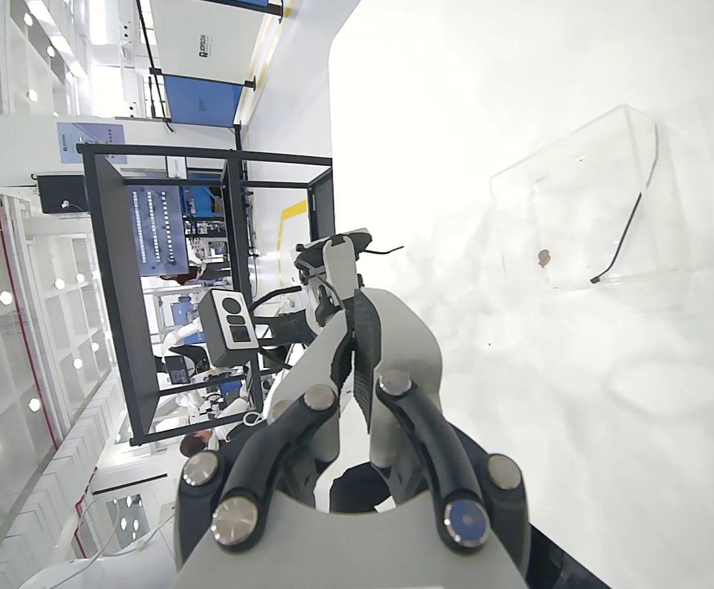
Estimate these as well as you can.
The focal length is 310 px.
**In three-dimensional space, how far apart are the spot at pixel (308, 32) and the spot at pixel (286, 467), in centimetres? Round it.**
268 cm

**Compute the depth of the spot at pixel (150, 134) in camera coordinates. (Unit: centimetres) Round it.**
326 cm

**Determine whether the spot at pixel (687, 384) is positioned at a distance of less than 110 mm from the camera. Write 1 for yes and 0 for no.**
0

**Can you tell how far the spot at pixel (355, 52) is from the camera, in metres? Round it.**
0.48 m

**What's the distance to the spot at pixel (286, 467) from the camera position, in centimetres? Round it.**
7 cm

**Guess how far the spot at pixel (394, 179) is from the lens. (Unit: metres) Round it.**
0.42 m

